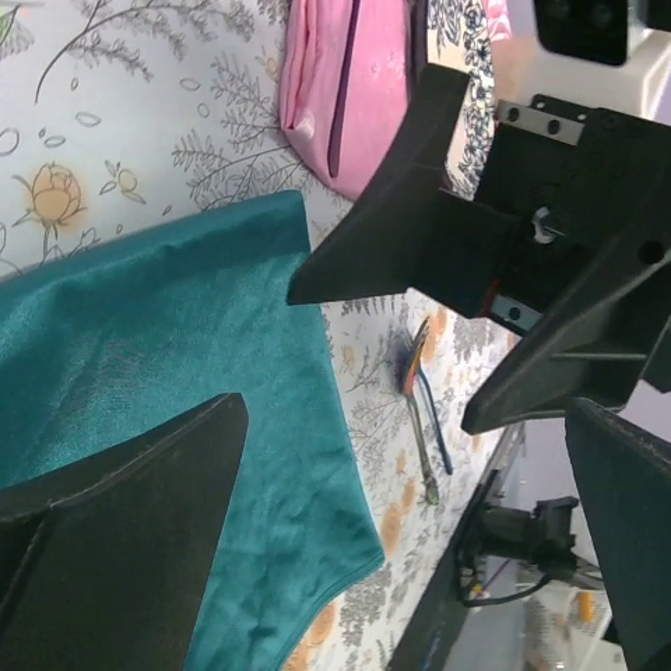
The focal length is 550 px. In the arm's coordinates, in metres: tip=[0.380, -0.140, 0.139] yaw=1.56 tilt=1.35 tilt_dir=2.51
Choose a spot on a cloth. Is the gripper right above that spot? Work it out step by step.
Cloth: at (101, 343)
Where the gripper would land: (103, 395)
Offset right in the picture ≈ -0.004 m
Offset up in the picture ≈ 0.018 m
Picture right, in the arm's axes = (cos(yaw), sin(yaw)) = (cos(1.56), sin(1.56)) = (0.011, 1.000)
Picture up, in the arm's axes = (-sin(yaw), cos(yaw)) = (-1.000, 0.011)
Move = offset right * picture right + offset up * picture up = -0.004 * (0.011, 1.000) + 0.018 * (-1.000, 0.011) = (-0.018, -0.004) m
New position = tip + move = (0.380, -0.140) + (-0.018, -0.004) = (0.362, -0.144) m
Distance to move = sqrt((-0.018)^2 + (-0.004)^2) = 0.018 m
Lined up (within 0.02 m)? 0.018 < 0.02, so yes
